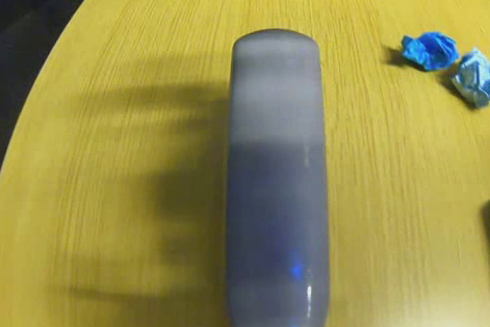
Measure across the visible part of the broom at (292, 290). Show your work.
Actual size: about 3.4 cm
Opposite edges: (226, 290), (329, 290)
Size in pixels = 329 - 226 = 103 px
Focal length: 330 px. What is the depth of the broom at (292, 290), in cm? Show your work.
Depth = focal length * actual size / size in pixels = 330 * 3.4 / 103 = 10.9 cm
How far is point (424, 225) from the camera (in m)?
0.197
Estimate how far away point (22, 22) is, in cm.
34.5
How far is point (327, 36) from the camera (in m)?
0.254
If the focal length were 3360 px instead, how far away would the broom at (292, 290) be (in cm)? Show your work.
Depth = focal length * actual size / size in pixels = 3360 * 3.4 / 103 = 110.9 cm
